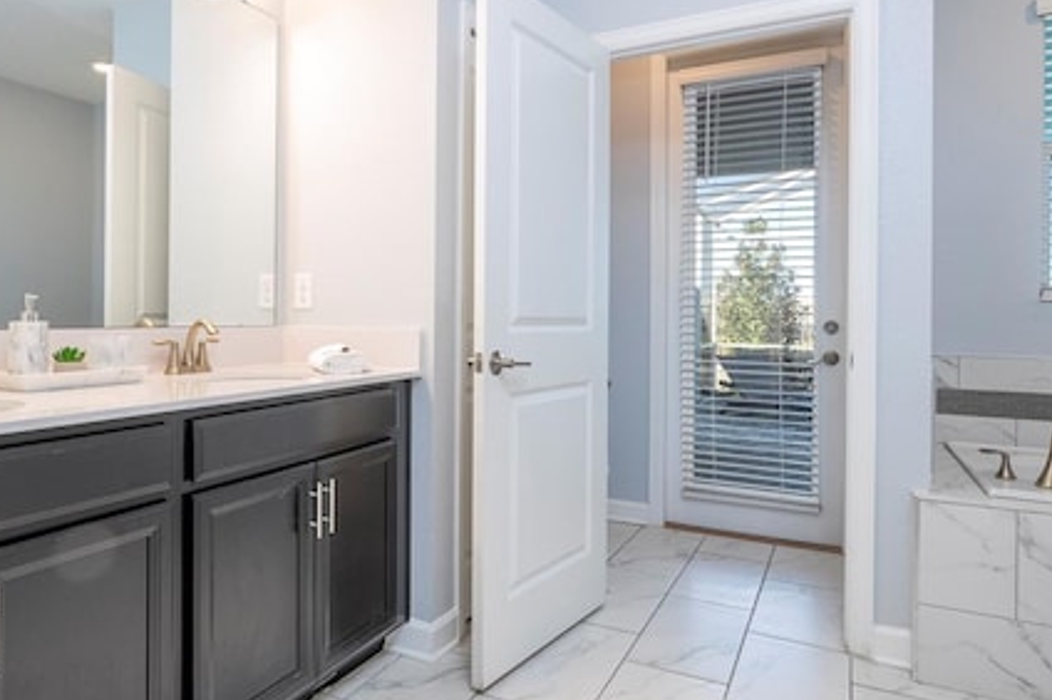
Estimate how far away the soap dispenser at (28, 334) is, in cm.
171.2
